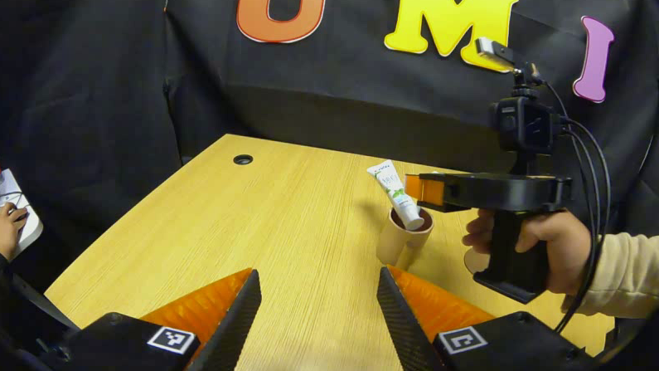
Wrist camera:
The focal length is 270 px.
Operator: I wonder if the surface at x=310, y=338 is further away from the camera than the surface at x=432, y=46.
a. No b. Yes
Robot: a.
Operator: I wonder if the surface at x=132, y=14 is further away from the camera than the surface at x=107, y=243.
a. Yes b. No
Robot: a.
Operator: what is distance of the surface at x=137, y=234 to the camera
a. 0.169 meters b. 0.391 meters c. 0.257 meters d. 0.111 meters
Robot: b.
